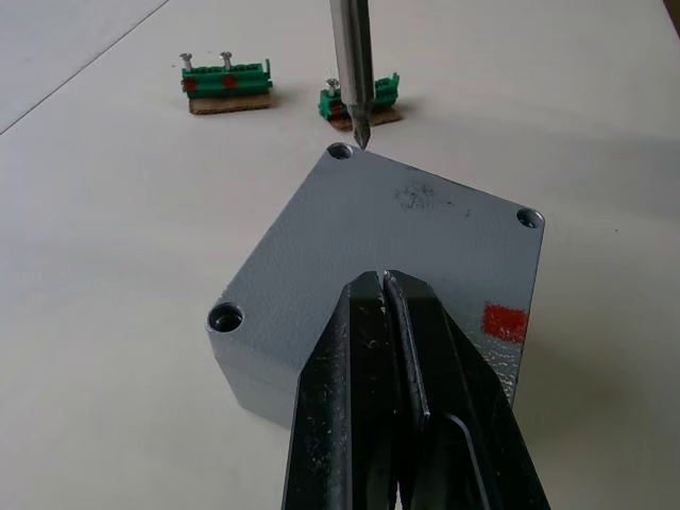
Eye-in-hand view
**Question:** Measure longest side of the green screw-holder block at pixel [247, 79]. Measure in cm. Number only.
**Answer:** 4.7

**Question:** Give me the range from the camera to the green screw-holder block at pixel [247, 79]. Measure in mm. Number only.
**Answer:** 227

